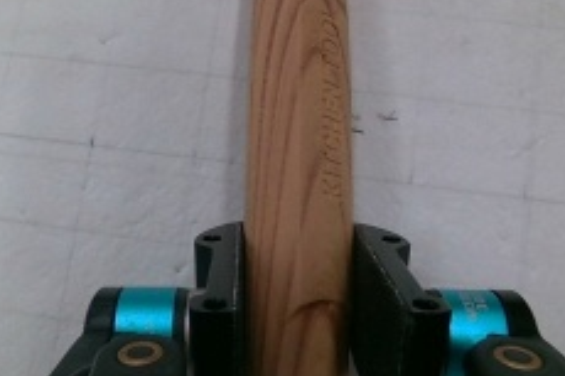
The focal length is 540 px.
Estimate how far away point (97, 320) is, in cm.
7.7
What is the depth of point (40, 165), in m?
0.121
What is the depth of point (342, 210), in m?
0.087
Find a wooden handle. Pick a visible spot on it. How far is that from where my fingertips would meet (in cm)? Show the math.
Where the fingertips would meet: pixel (291, 278), depth: about 11.4 cm
Wooden handle: pixel (298, 200), depth: about 8.4 cm
Ahead = object depth - fingertip depth = 8.4 - 11.4 = -3.0 cm
Right of the fingertips: about -0.1 cm
Down from the fingertips: about -1.4 cm
Total distance = sqrt(ahead^2 + right^2 + down^2) = sqrt((-3.0)^2 + (-0.1)^2 + (-1.4)^2) = 3.3 cm
